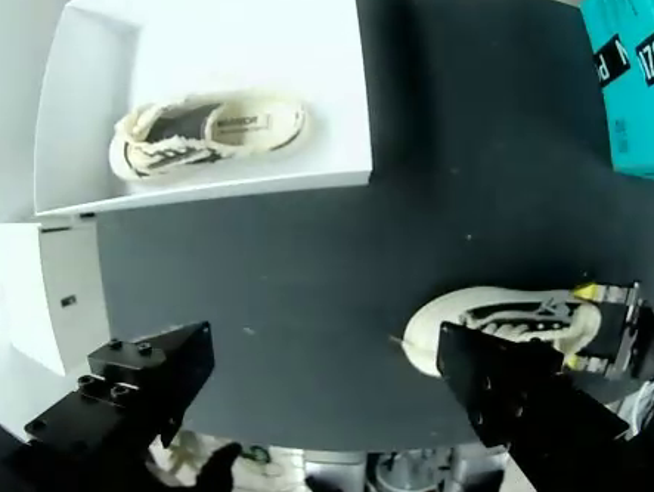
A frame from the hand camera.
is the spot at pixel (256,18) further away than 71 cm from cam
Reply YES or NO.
NO.
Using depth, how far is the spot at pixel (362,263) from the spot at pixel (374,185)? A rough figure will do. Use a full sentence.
Between the spot at pixel (362,263) and the spot at pixel (374,185), the distance is 9 cm.
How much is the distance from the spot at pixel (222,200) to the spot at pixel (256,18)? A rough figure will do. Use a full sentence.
The distance from the spot at pixel (222,200) to the spot at pixel (256,18) is 25 cm.
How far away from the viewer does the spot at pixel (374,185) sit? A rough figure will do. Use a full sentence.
The estimated depth of the spot at pixel (374,185) from the camera is 34 cm.
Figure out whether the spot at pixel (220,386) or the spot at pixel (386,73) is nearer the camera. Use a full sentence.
Of the spot at pixel (386,73) and the spot at pixel (220,386), the camera is closer to the spot at pixel (386,73).
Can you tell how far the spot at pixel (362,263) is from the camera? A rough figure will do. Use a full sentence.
The camera is separated from the spot at pixel (362,263) by 35 cm.
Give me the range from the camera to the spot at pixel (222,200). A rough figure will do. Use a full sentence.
From the look of it, the spot at pixel (222,200) is 36 cm from the camera.
